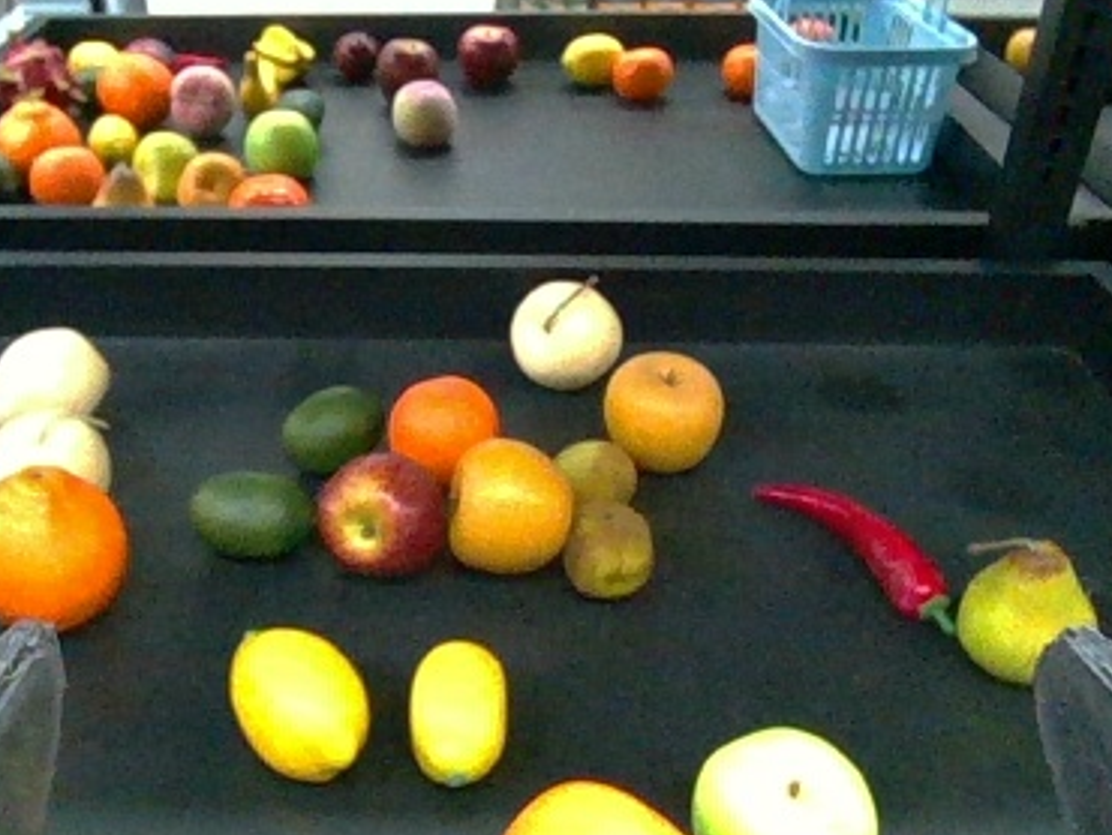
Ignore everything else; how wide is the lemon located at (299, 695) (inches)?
3
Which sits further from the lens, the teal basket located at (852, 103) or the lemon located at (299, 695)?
teal basket
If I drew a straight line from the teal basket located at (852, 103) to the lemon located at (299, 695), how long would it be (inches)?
42
